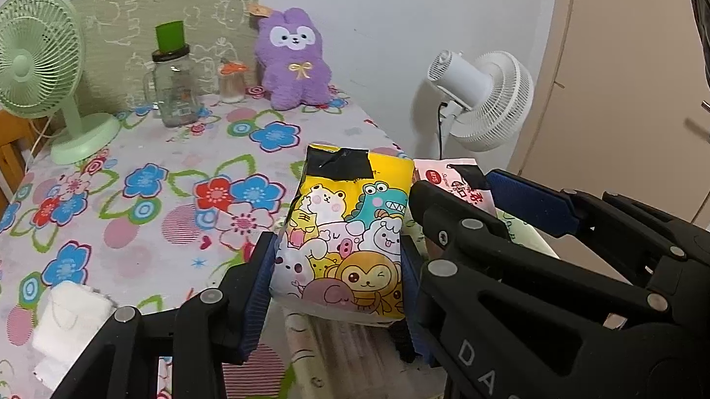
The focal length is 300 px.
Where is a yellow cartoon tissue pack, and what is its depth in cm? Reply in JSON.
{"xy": [337, 267], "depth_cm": 10.6}
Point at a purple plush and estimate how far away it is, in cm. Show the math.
Position in the image: (288, 49)
Edges: (264, 66), (322, 52)
Size in the image = √((322 − 264)² + (66 − 52)²) = 60 px
Real size ≈ 11.8 cm
Depth = focal length × real size ÷ size in the image = 300 × 11.8 ÷ 60 = 59.0 cm
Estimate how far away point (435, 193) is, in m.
0.114
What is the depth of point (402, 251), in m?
0.105
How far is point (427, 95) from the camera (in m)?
0.888
